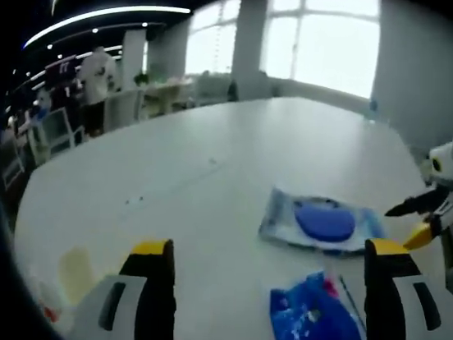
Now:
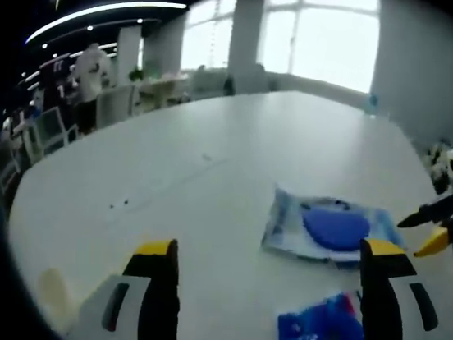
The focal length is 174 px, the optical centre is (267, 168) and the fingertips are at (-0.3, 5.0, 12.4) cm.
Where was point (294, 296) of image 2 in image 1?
[284, 278]
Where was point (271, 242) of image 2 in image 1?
[266, 231]
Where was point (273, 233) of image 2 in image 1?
[268, 224]
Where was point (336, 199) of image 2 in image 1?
[326, 198]
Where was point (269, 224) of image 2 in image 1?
[265, 217]
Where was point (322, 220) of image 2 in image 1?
[313, 216]
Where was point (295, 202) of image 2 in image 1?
[288, 200]
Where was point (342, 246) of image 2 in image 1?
[329, 237]
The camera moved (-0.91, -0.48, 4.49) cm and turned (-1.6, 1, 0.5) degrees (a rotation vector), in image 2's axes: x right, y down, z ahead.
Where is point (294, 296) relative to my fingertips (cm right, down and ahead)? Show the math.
Same point in image 1: (284, 278)
Lens distortion: too large to triangulate
Depth ≈ 14.8 cm
Right of the camera ≈ 2.8 cm
Down from the camera ≈ 13.8 cm
From the fingertips = (right, down, depth) - fingertips = (2.8, 13.8, 14.8) - (-0.3, 5.0, 12.4) = (3.1, 8.8, 2.4) cm
Between the fingers? no
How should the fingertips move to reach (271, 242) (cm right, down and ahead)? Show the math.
Same point in image 1: (266, 231)
Lens distortion: too large to triangulate
Depth ≈ 19.5 cm
Right of the camera ≈ 0.4 cm
Down from the camera ≈ 8.9 cm
From the fingertips = (right, down, depth) - fingertips = (0.4, 8.9, 19.5) - (-0.3, 5.0, 12.4) = (0.7, 3.9, 7.1) cm
Between the fingers? no
